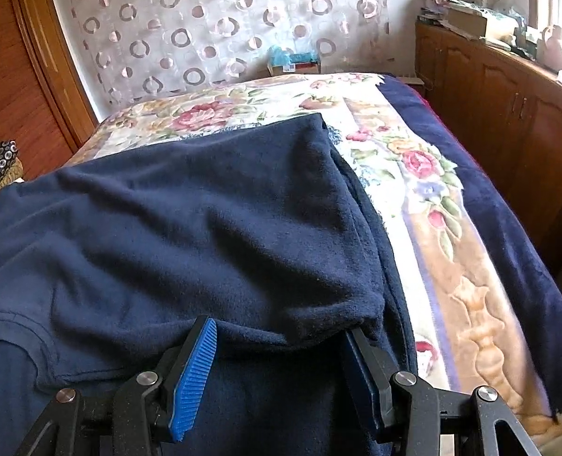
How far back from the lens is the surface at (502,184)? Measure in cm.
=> approx. 111.3 centimetres
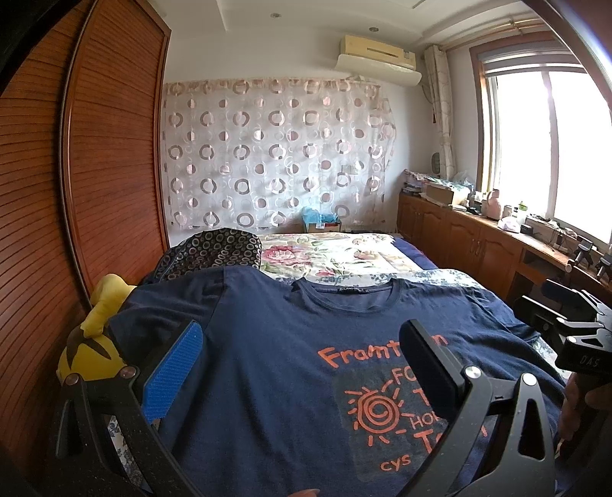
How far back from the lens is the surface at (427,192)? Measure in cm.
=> approx. 185.3 centimetres
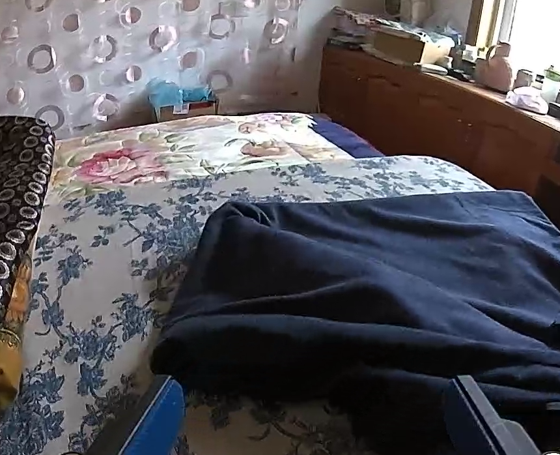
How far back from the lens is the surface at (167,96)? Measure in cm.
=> approx. 186.4 centimetres
